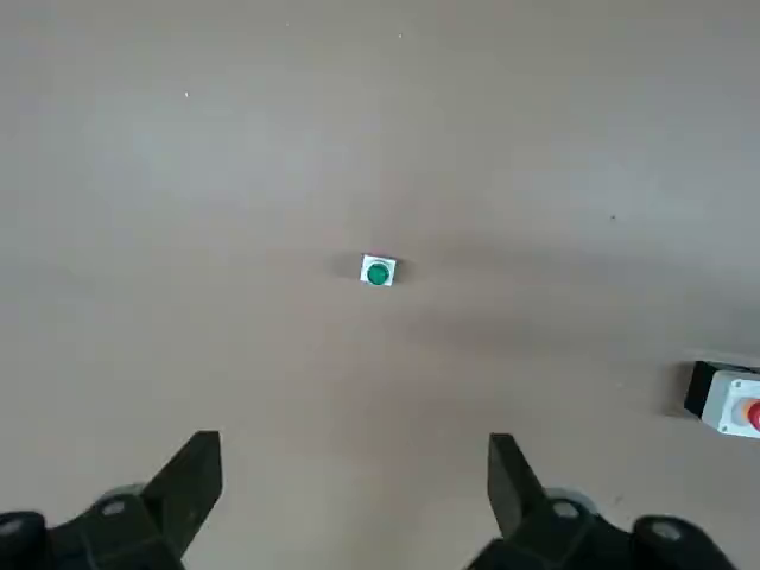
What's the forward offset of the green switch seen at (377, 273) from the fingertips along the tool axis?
35.7 cm
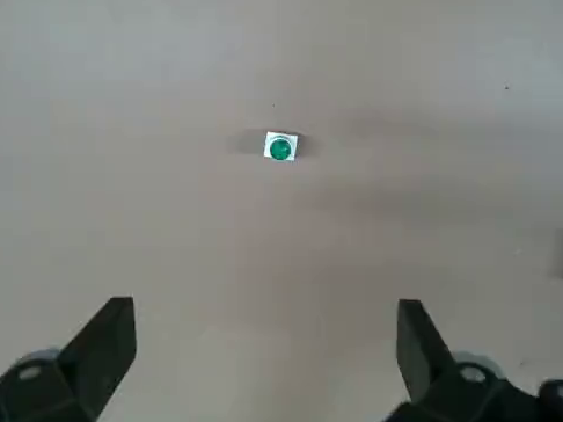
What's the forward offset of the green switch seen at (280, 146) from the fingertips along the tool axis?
36.4 cm
